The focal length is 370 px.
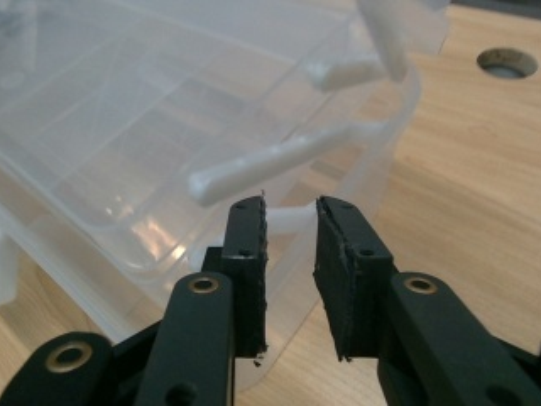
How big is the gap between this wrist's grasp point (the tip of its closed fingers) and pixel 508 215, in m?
0.20

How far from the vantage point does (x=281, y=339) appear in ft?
0.69

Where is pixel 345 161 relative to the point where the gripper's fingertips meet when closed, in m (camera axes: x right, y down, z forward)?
(0.052, -0.039, 0.173)

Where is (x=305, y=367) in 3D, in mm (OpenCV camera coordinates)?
(19, 91, 204)

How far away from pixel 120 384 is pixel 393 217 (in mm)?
226

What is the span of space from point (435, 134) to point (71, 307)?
0.30m

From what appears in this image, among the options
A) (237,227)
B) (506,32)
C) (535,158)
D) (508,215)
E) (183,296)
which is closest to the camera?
(183,296)

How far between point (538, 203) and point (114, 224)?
0.969ft

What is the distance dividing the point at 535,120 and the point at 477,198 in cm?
10.0

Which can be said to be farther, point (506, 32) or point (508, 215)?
point (506, 32)

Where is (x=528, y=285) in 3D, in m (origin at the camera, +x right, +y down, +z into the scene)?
(0.152, 0.048, 0.220)

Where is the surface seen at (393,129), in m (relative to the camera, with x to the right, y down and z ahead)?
(0.057, -0.034, 0.173)

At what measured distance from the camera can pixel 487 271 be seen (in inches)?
8.96

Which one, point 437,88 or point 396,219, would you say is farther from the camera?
point 437,88

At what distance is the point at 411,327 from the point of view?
0.201 feet

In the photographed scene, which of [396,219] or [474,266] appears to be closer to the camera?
[474,266]

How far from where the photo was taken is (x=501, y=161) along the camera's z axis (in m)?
0.28

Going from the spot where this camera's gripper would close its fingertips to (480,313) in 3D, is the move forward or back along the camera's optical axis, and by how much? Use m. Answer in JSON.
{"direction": "forward", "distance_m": 0.100}

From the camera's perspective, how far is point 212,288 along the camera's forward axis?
0.231 ft

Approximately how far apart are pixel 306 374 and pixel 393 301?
0.15 meters

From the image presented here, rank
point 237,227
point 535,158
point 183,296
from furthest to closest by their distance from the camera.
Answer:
1. point 535,158
2. point 237,227
3. point 183,296

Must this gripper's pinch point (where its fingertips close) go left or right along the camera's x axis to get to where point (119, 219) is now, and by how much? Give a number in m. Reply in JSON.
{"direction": "left", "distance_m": 0.116}

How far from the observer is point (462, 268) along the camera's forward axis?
23.0 centimetres

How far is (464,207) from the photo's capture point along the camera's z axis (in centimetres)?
25.7

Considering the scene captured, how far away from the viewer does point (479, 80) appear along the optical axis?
335mm

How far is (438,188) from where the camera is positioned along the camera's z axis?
268 millimetres
